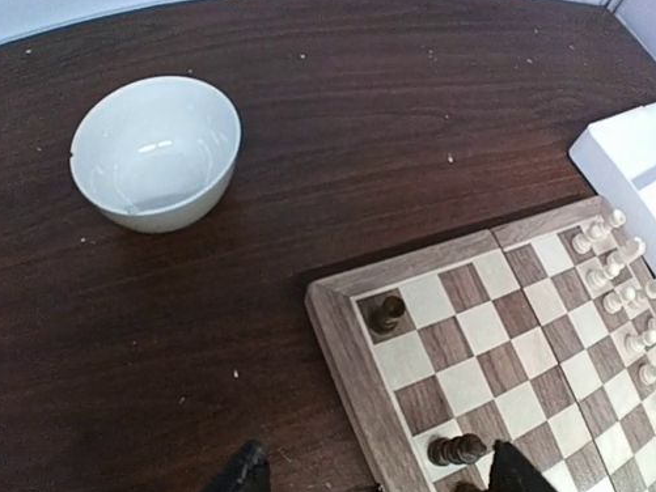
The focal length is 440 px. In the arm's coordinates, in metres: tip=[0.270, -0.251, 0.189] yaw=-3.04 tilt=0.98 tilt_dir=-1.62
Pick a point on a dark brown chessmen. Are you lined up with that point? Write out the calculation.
Dark brown chessmen: at (464, 449)
Spot straight below the gripper: (317, 469)
Gap right in the picture ~ 0.066 m
Gap up in the picture ~ 0.009 m
Picture right, in the arm's axes = (cos(yaw), sin(yaw)) = (cos(-3.04), sin(-3.04)) = (-0.995, -0.101)
Picture up, in the arm's axes = (-sin(yaw), cos(yaw)) = (0.101, -0.995)
Move = gap right * picture right + gap up * picture up = 0.066 * (-0.995, -0.101) + 0.009 * (0.101, -0.995) = (-0.065, -0.016) m
Target = tip + move = (0.270, -0.251) + (-0.065, -0.016) = (0.205, -0.267) m
Distance to move = sqrt((-0.065)**2 + (-0.016)**2) = 0.067 m
Lined up (within 0.02 m)? 0.067 >= 0.02, so no
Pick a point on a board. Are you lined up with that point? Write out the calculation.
Board: at (504, 348)
Spot straight below the gripper: (317, 469)
Gap right in the picture ~ 0.118 m
Gap up in the picture ~ 0.077 m
Picture right, in the arm's axes = (cos(yaw), sin(yaw)) = (cos(-3.04), sin(-3.04)) = (-0.995, -0.101)
Picture up, in the arm's axes = (-sin(yaw), cos(yaw)) = (0.101, -0.995)
Move = gap right * picture right + gap up * picture up = 0.118 * (-0.995, -0.101) + 0.077 * (0.101, -0.995) = (-0.110, -0.089) m
Target = tip + move = (0.270, -0.251) + (-0.110, -0.089) = (0.160, -0.340) m
Distance to move = sqrt((-0.110)**2 + (-0.089)**2) = 0.141 m
Lined up (within 0.02 m)? 0.141 >= 0.02, so no
